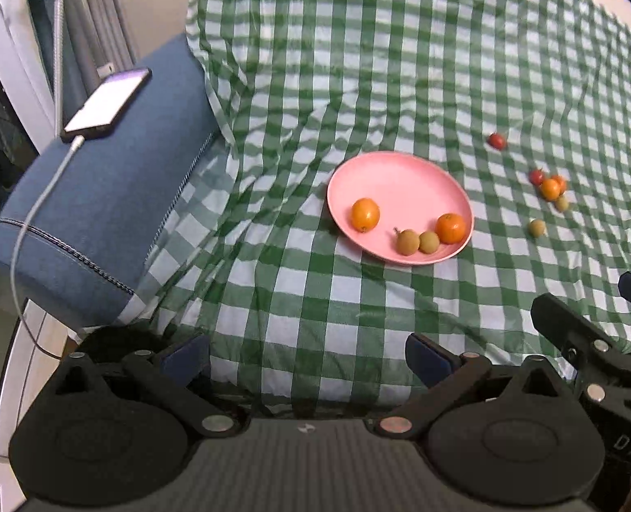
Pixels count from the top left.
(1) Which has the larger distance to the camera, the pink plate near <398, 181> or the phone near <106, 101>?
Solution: pink plate
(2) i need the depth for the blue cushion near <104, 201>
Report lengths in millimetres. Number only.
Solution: 238
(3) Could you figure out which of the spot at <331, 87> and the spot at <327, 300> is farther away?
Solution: spot at <331, 87>
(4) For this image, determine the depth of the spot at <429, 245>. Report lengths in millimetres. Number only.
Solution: 348
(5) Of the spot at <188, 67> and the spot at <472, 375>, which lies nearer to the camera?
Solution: spot at <472, 375>
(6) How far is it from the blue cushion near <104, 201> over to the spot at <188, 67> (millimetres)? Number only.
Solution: 277
